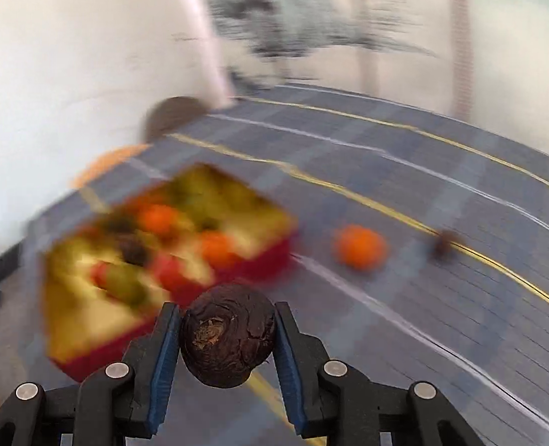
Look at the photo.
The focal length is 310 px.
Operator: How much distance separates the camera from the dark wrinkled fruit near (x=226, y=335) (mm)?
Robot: about 95 millimeters
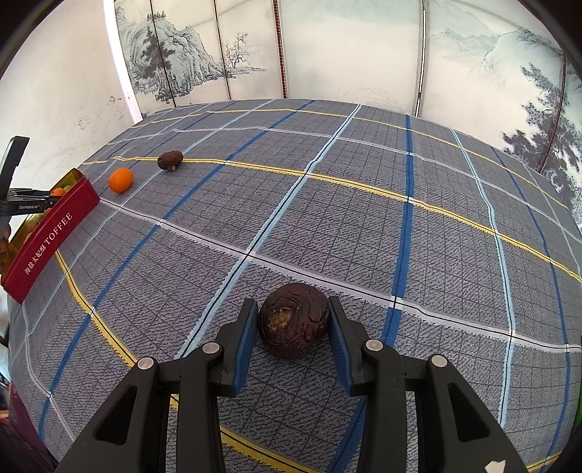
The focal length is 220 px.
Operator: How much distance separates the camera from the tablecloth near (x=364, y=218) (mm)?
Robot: about 172 millimeters
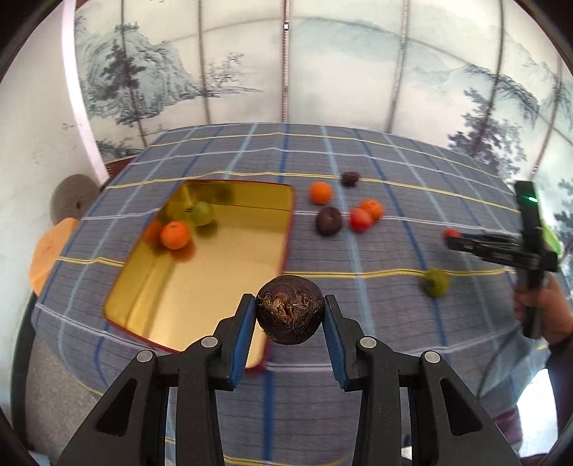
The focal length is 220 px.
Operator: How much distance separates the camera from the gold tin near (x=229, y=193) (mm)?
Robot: about 319 millimeters
